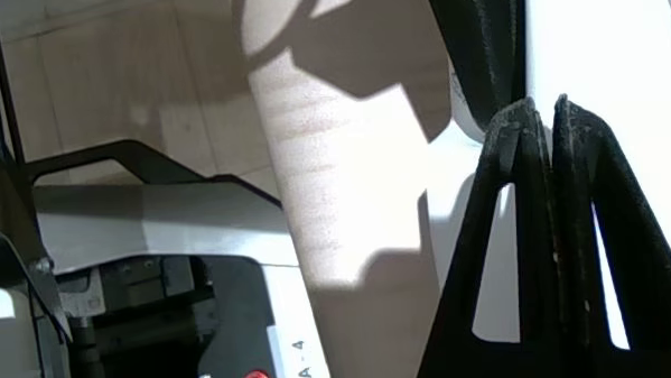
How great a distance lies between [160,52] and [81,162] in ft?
1.23

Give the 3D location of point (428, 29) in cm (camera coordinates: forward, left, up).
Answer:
(31.1, -4.1, 7.0)

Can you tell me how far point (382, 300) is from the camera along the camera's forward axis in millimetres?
294

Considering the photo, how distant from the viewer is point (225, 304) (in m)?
0.87

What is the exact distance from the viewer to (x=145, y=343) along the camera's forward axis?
0.92 metres

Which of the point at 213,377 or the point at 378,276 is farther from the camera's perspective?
the point at 213,377

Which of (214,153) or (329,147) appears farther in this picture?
(214,153)

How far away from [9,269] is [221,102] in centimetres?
77.0

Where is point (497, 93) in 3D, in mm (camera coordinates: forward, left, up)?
(166, -38, 23)

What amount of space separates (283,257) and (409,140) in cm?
57.8

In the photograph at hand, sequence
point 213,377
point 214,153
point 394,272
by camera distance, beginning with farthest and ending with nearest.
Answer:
point 214,153, point 213,377, point 394,272

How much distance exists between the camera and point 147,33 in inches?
50.86

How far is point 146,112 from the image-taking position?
1253 millimetres

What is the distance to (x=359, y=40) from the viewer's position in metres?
0.32

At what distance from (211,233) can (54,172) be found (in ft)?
0.74

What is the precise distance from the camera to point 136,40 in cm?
129.2

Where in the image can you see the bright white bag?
(660, 111)

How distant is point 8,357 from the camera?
446mm
